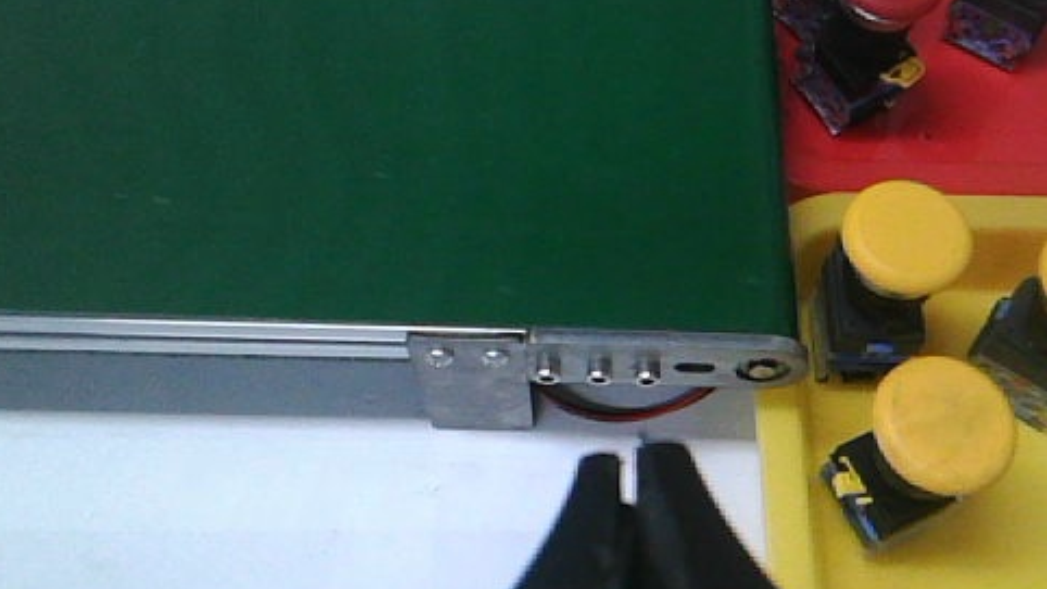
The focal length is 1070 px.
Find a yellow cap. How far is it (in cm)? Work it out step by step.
Location: (904, 233)
Opposite edges: (859, 193), (948, 283)
Apparent span = sqrt((948 - 859)^2 + (283 - 193)^2) = 127 px
Physical span: about 3.7 cm
Depth = focal length * physical span / apparent span = 1070 * 3.7 / 127 = 31.2 cm
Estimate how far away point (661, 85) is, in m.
0.345
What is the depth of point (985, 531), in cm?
34.5
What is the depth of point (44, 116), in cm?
32.6
